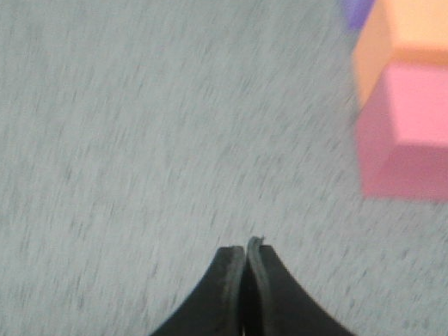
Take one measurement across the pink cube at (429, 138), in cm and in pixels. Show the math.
True span ≈ 8.3 cm
Endpoints: (426, 199), (434, 67)
Apparent span = √((434 − 426)² + (199 − 67)²) = 132 px
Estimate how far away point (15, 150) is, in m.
0.278
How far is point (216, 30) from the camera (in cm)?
35.8
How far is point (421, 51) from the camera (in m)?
0.273
